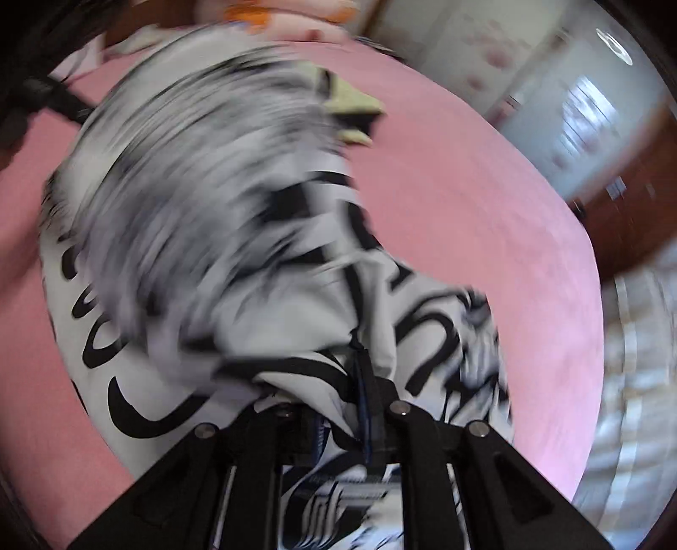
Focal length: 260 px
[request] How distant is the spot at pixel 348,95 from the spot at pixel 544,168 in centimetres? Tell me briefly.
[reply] My estimate is 167.6 cm.
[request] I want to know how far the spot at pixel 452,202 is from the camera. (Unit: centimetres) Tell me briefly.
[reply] The camera is 38.2 cm from the spot at pixel 452,202.
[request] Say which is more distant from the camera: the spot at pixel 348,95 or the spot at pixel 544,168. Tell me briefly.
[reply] The spot at pixel 544,168 lies farther out.
